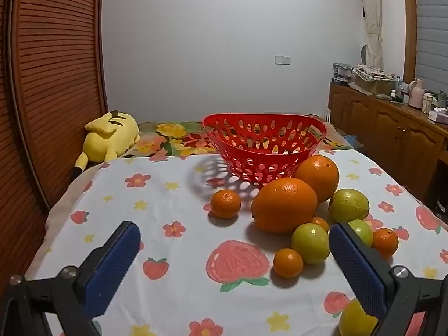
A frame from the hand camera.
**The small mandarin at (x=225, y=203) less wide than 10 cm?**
Yes.

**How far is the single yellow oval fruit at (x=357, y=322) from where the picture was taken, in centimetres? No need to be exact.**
14 cm.

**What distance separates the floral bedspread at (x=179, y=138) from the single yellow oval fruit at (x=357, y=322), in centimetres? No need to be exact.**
130 cm.

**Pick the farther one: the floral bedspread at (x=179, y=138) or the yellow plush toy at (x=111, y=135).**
The floral bedspread.

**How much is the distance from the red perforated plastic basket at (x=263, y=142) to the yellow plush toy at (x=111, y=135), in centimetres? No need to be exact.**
77 cm.

